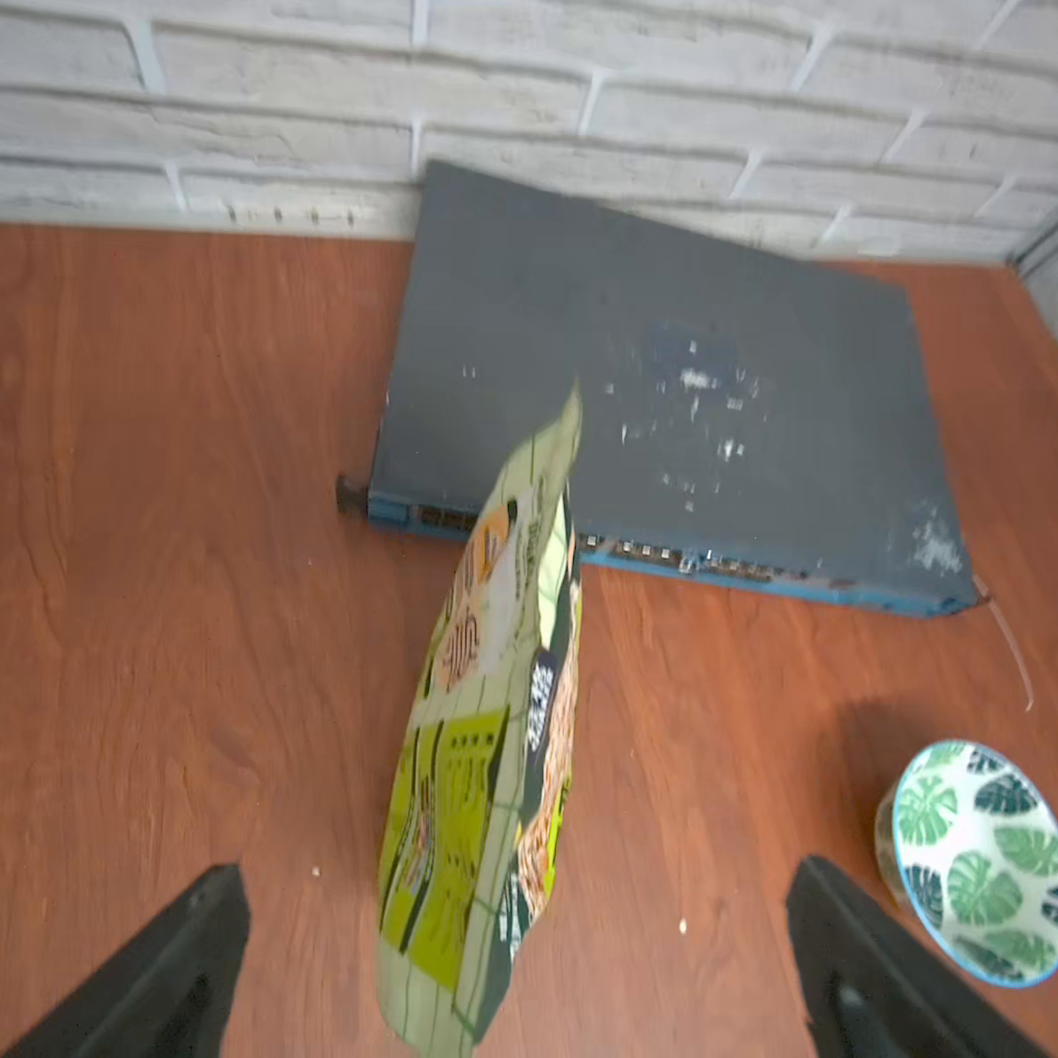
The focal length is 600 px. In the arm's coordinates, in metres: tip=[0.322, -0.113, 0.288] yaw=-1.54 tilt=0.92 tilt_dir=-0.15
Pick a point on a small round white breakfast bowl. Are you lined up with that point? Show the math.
Small round white breakfast bowl: pixel (971, 845)
Going straight down, the gripper lands at: (449, 861)
Error right in the picture ≈ 0.363 m
Error up in the picture ≈ 0.001 m
Picture right, in the arm's axes = (cos(yaw), sin(yaw)) = (cos(-1.54), sin(-1.54)) = (0.031, -1.000)
Picture up, in the arm's axes = (-sin(yaw), cos(yaw)) = (1.000, 0.031)
Move = error right · picture right + error up · picture up = 0.363 · (0.031, -1.000) + 0.001 · (1.000, 0.031) = (0.012, -0.363) m
Goal = tip + move = (0.322, -0.113) + (0.012, -0.363) = (0.334, -0.476) m
Length of the move = √(0.012² + (-0.363)²) = 0.363 m
Lined up (within 0.02 m)? 0.363 ≥ 0.02, so no
